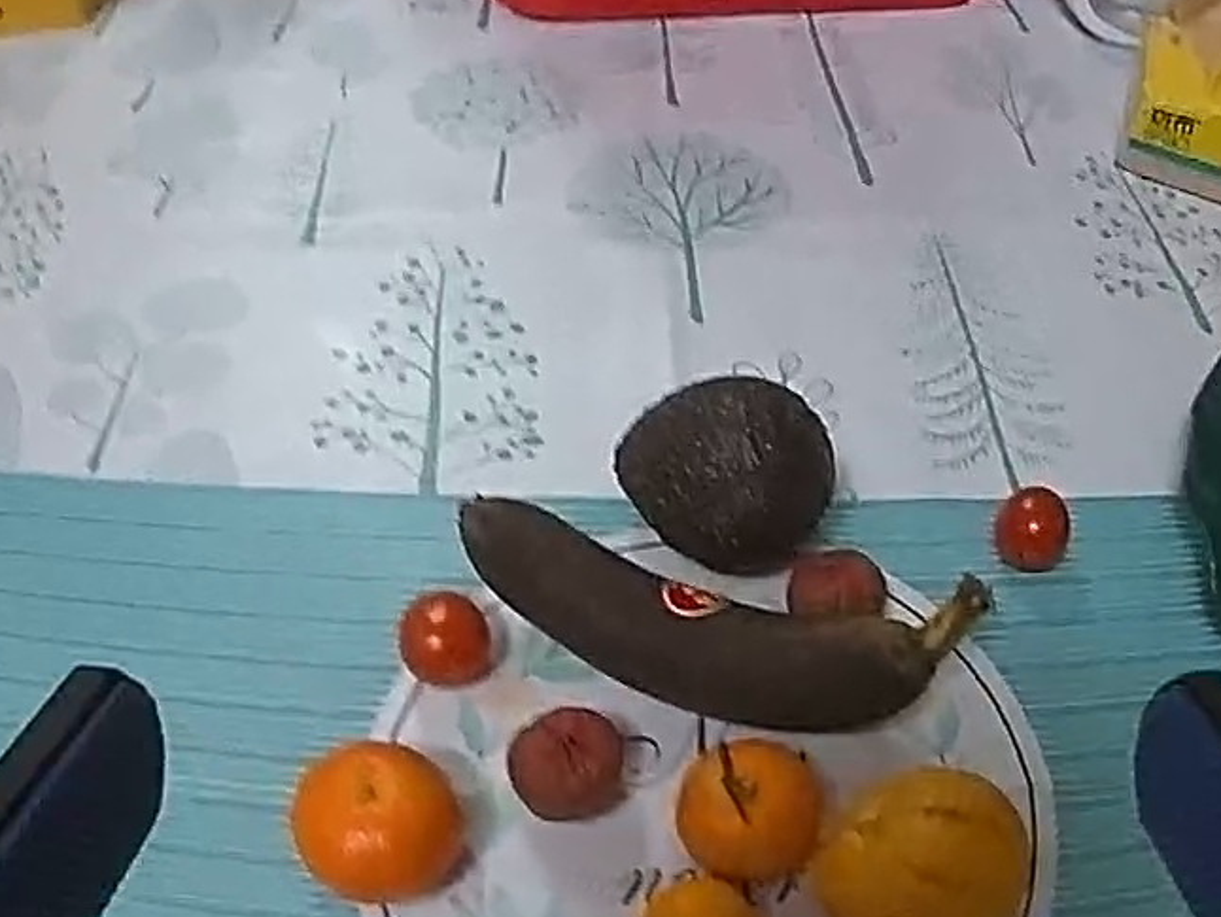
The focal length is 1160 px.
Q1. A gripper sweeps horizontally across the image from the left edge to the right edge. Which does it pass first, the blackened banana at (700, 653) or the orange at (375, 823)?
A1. the orange

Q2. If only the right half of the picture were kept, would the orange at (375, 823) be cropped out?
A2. yes

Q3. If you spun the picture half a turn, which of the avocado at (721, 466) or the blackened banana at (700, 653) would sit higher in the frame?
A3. the blackened banana

